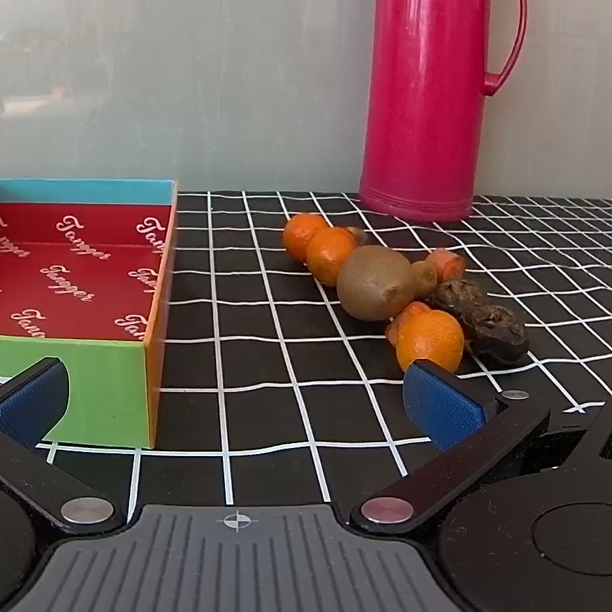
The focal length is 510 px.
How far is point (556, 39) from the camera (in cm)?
57.4
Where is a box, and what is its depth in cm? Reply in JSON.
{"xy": [23, 272], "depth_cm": 36.5}
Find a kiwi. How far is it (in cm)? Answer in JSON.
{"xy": [376, 284], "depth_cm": 29.4}
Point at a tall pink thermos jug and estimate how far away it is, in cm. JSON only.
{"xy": [429, 81], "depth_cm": 47.7}
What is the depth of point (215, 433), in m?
0.226
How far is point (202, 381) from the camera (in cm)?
26.4
